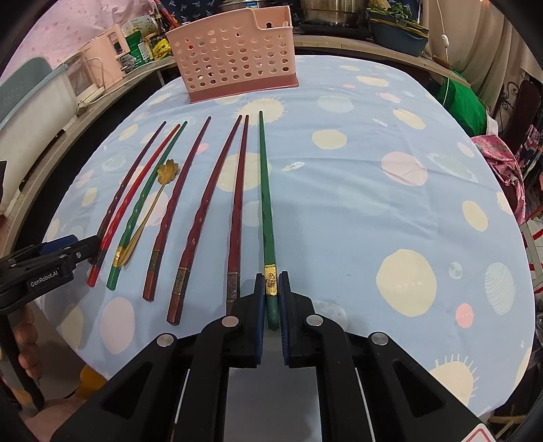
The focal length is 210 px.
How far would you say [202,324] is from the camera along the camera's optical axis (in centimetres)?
11.9

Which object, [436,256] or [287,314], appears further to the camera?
[436,256]

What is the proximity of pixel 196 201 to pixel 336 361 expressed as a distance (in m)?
0.162

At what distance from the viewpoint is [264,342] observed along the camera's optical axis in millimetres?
109

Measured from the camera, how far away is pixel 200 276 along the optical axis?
136 millimetres

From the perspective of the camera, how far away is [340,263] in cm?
12.9

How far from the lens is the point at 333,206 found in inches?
5.97

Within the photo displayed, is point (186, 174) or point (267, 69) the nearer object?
point (186, 174)

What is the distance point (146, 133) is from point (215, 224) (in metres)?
0.250

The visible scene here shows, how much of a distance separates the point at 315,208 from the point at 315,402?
0.430ft

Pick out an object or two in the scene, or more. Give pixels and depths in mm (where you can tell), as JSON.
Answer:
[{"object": "green bag", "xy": [462, 102]}, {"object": "pink perforated utensil basket", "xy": [234, 61], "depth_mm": 236}, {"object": "blue tablecloth", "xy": [356, 218], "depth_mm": 144}]

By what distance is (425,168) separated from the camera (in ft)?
0.528

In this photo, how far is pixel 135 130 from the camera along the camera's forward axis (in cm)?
28.8

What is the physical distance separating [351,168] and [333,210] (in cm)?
4.9

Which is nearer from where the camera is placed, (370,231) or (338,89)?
(370,231)

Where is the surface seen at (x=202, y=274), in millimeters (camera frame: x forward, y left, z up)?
(137, 48, -32)

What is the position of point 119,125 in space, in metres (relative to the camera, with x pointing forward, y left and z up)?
(0.333, 0.341, 0.228)

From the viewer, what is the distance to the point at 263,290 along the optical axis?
0.103m
